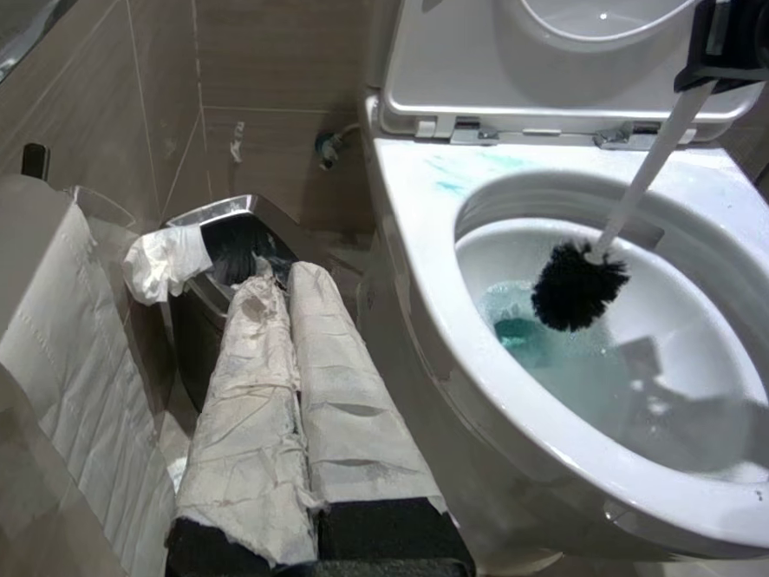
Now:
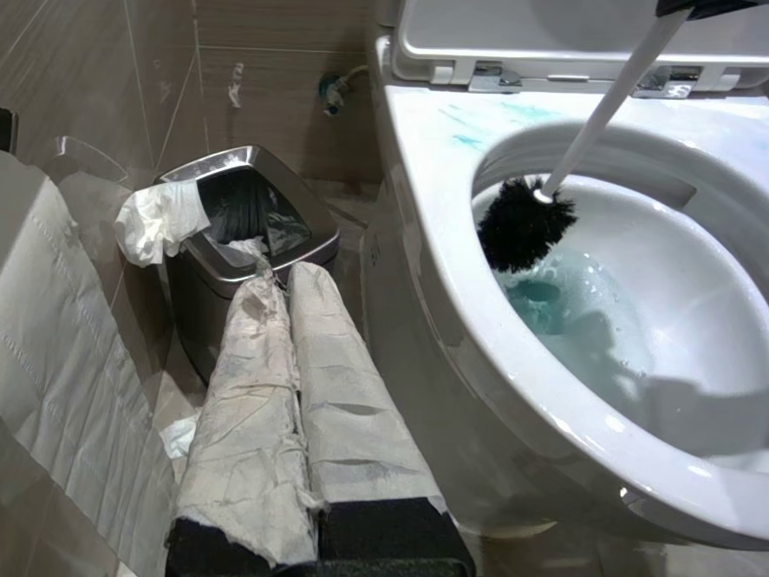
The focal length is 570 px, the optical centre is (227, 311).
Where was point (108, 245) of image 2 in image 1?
[117, 283]
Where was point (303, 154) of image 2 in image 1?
[301, 206]
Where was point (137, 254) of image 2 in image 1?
[143, 292]
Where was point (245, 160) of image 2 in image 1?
[246, 207]
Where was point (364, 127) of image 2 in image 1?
[358, 181]
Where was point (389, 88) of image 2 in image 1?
[378, 141]
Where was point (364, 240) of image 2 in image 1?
[360, 287]
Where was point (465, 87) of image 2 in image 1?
[448, 139]
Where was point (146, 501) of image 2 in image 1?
[149, 520]
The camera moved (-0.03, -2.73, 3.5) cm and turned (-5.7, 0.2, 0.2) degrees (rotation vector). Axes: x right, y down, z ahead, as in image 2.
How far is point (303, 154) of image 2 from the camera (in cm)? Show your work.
Same point in image 1: (301, 206)
Lens distortion: small
With the camera's turn undone = (301, 206) rotated by (5.7, -0.2, -0.2) degrees = (300, 146)
Shift in y = 146 - 154 = -8 px, too small to triangulate
Depth by eye: about 118.3 cm
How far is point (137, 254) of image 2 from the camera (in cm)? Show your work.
Same point in image 1: (143, 292)
Lens distortion: small
With the camera's turn undone = (143, 292) rotated by (5.7, -0.2, -0.2) degrees = (140, 235)
Shift in y = 235 - 254 = -19 px
Pixels from centre = 235 - 311 = -76 px
Depth = (focal length * move down - pixels from centre * move ahead) / shift = (570 * (-2.73) - (-76) * 3.5) / (-19) = (-1556.1 - (-266)) / (-19) = -1290.1 / (-19) = 67.9 cm
